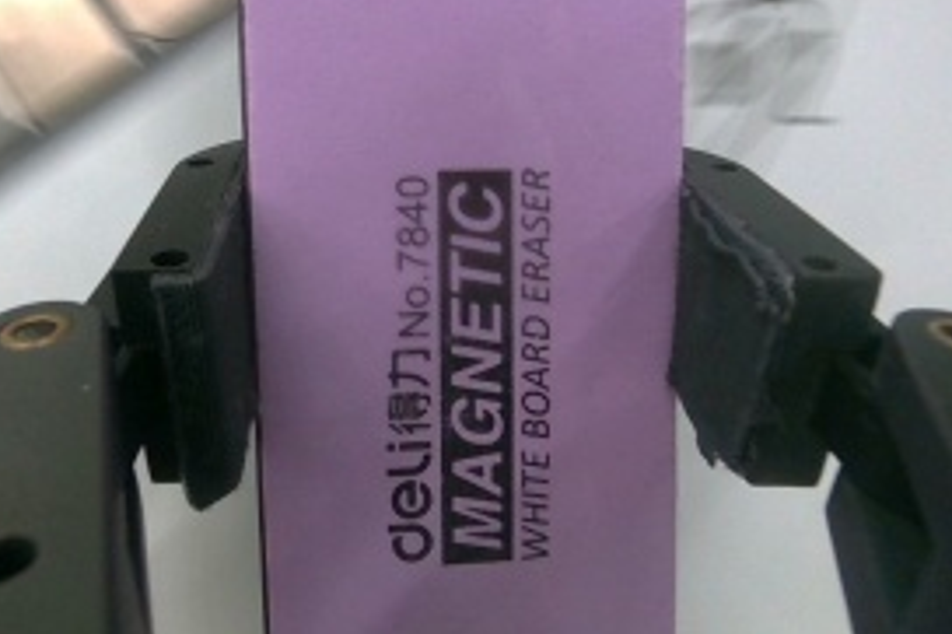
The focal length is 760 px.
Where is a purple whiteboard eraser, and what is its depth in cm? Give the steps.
Position in the image: (463, 29)
Endpoints: (257, 287), (673, 287)
Span in the image = 673 - 257 = 416 px
True span ~ 5.6 cm
Distance = focal length * true span / span in the image = 760 * 5.6 / 416 = 10.2 cm
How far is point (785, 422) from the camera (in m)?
0.085
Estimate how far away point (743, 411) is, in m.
0.086
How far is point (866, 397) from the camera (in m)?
0.076
